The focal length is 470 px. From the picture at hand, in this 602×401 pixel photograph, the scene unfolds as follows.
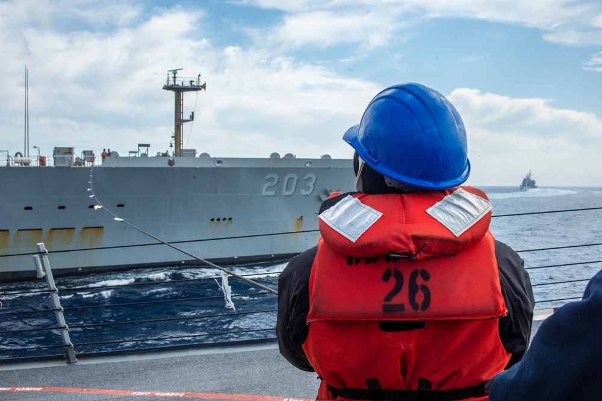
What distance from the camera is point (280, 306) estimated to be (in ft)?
3.73

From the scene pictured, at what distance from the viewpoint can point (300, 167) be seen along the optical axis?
1681cm

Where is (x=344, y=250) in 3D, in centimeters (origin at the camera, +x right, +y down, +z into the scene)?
(9, 10, 96)

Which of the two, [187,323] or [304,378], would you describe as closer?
[304,378]

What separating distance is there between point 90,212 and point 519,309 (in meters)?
16.3

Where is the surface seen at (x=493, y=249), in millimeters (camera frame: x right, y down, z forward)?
(416, 106, 1010)

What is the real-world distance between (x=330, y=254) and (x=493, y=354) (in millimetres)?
414

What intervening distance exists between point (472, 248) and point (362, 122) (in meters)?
0.42

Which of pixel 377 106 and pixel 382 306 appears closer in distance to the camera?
pixel 382 306

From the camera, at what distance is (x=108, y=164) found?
15.3 meters

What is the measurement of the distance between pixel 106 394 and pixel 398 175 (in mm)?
2523

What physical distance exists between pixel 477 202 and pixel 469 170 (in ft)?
0.61

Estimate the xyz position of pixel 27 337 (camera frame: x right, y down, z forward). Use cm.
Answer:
(-635, 318, 1083)

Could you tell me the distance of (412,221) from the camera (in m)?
0.96

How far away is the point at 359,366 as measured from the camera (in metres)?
1.01

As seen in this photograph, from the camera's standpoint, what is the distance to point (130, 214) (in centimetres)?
1580

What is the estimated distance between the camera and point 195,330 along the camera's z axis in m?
10.9

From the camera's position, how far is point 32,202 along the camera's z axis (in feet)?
48.8

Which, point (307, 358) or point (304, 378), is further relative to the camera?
point (304, 378)

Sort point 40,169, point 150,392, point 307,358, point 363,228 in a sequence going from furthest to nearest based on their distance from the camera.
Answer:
point 40,169 > point 150,392 > point 307,358 > point 363,228

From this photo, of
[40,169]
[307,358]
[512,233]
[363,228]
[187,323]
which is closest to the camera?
[363,228]

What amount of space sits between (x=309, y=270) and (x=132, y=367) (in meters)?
2.56

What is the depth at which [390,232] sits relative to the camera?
928mm
